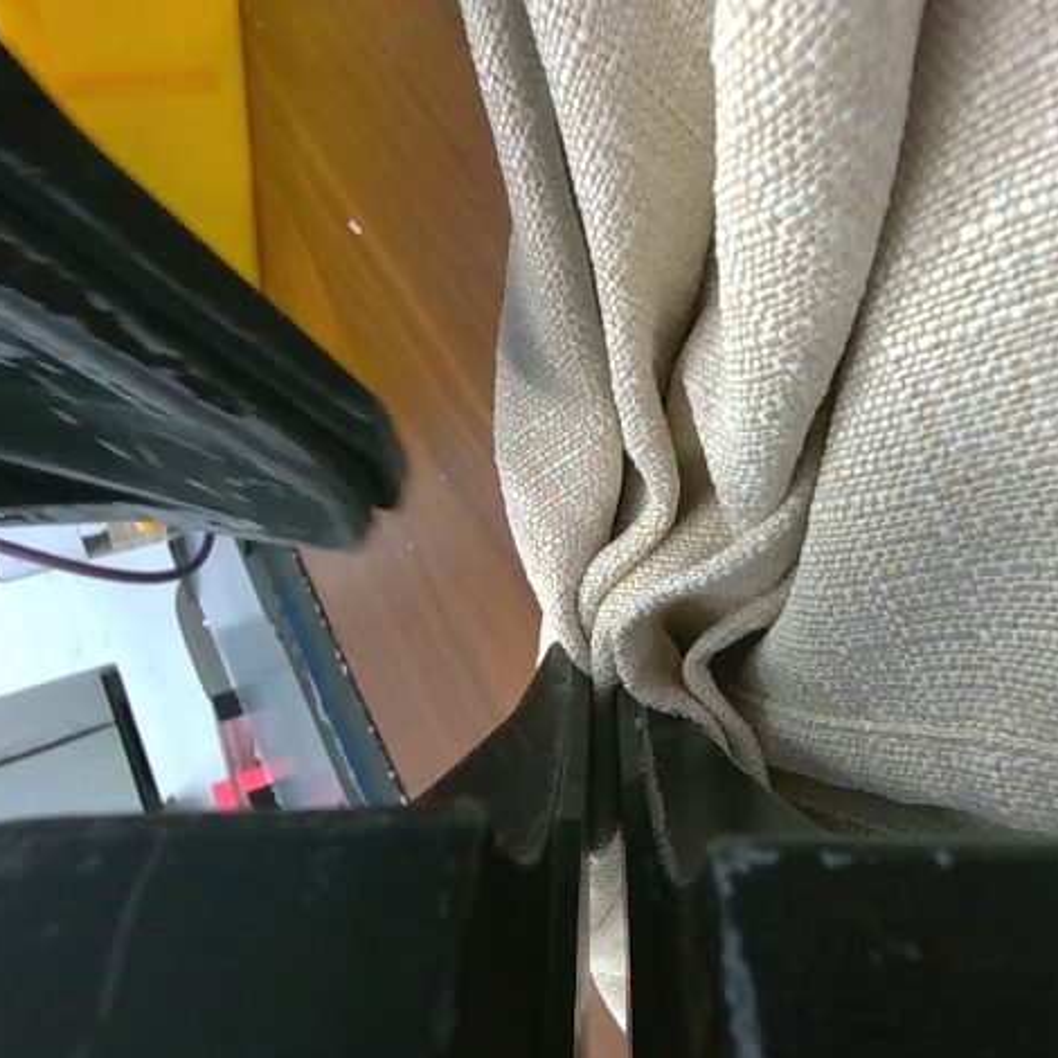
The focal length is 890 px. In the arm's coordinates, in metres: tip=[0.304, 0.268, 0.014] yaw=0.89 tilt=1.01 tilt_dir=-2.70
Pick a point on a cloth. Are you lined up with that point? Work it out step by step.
Cloth: pixel (906, 415)
Where the gripper would land if lowered straight down: (629, 652)
Error right in the picture: about 0.049 m
Error up in the picture: about 0.058 m
Picture right, in the arm's axes = (cos(yaw), sin(yaw)) = (cos(0.89), sin(0.89)) = (0.629, 0.777)
Picture up, in the arm's axes = (-sin(yaw), cos(yaw)) = (-0.777, 0.629)
Move = error right * picture right + error up * picture up = 0.049 * (0.629, 0.777) + 0.058 * (-0.777, 0.629) = (-0.014, 0.075) m
New position = tip + move = (0.304, 0.268) + (-0.014, 0.075) = (0.290, 0.343) m
Distance to move = sqrt((-0.014)^2 + 0.075^2) = 0.076 m
Lined up (within 0.02 m)? 0.076 >= 0.02, so no
